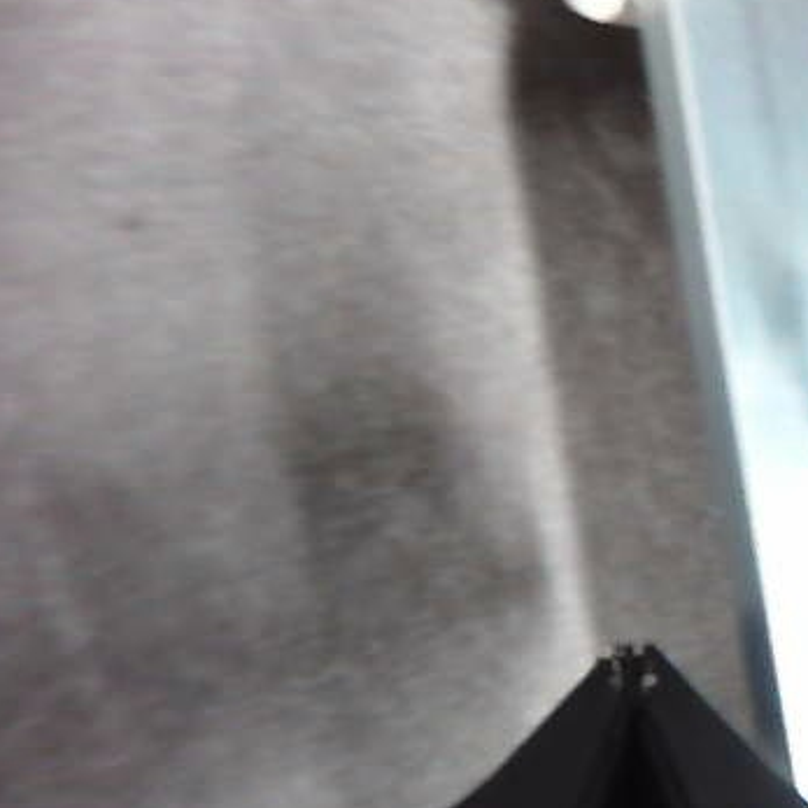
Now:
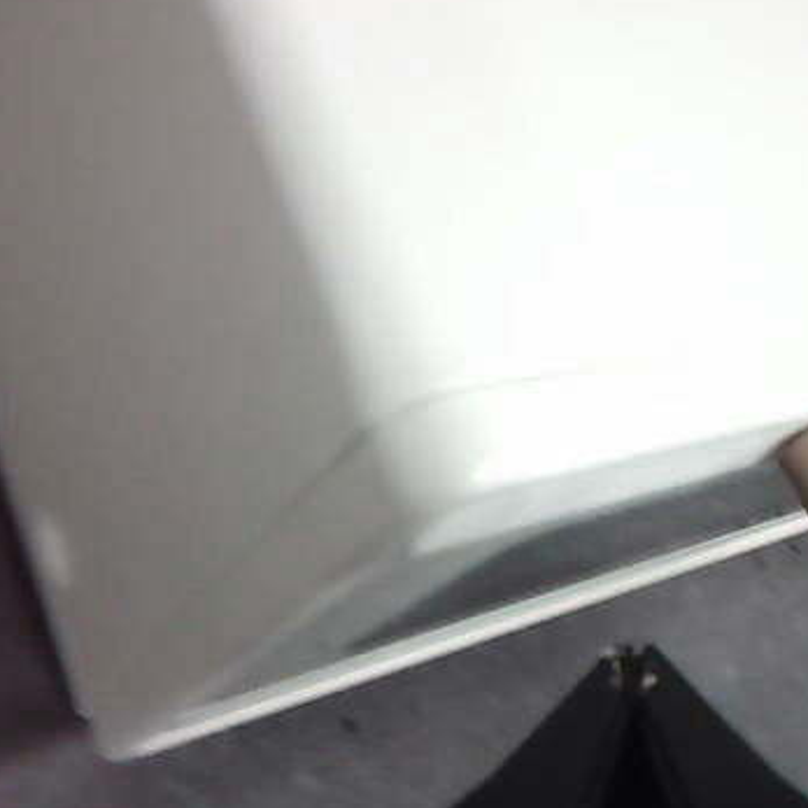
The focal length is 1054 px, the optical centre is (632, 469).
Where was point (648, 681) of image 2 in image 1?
on the gripper
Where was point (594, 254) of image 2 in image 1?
out of view
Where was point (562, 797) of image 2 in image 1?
on the gripper
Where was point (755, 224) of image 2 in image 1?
out of view
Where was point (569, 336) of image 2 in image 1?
out of view
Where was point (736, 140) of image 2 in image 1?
out of view
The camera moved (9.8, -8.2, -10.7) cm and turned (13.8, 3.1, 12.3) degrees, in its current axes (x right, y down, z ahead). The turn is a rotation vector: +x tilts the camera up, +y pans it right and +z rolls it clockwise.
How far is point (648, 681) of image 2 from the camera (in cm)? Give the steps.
Match in image 1: it moves with the camera, so can't triangulate
Estimated depth ≈ 11.7 cm
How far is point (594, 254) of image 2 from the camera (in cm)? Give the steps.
Match in image 1: out of view, so can't triangulate
Estimated depth ≈ 14.9 cm
